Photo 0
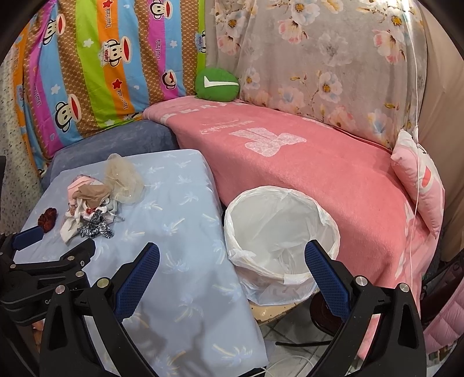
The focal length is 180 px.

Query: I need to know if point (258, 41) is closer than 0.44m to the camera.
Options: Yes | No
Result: No
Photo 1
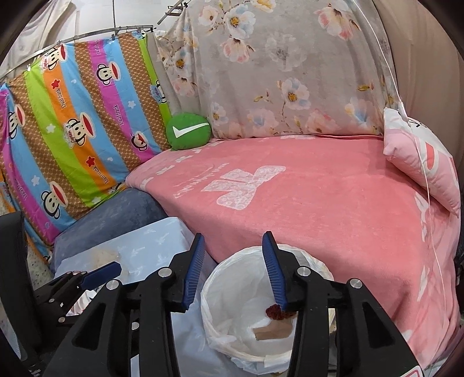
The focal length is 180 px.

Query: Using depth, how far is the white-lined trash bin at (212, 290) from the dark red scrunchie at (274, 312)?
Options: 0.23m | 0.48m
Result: 0.23m
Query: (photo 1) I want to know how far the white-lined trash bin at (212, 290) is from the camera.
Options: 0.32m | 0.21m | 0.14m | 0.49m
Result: 0.32m
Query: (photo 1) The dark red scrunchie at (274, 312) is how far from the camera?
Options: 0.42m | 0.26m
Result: 0.42m
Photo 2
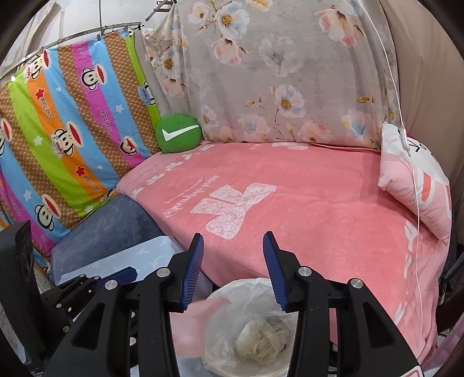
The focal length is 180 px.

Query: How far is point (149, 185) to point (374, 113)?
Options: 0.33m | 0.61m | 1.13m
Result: 1.13m
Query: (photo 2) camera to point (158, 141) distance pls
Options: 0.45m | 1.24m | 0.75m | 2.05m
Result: 1.24m
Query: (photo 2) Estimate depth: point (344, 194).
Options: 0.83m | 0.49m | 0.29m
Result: 0.49m
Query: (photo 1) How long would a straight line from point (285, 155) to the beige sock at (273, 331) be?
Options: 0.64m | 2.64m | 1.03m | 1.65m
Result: 0.64m
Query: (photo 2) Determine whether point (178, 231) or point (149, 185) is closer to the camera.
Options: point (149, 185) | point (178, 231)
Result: point (178, 231)
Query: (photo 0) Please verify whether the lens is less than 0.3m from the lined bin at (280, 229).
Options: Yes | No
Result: No
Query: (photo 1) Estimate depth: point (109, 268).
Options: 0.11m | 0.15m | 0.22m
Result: 0.15m
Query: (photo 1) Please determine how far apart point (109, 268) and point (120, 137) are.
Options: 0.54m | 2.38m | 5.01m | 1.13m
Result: 1.13m
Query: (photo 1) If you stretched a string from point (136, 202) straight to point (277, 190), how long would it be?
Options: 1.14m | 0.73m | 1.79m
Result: 0.73m
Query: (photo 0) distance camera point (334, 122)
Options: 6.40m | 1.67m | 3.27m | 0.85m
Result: 0.85m
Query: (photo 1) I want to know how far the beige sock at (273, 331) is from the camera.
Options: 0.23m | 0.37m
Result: 0.37m
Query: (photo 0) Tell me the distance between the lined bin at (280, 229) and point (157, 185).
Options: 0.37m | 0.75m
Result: 0.37m
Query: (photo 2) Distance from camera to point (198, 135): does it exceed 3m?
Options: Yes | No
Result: No
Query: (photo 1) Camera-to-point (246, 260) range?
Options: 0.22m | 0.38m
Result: 0.38m
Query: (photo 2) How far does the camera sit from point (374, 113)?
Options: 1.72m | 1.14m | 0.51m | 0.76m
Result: 0.51m
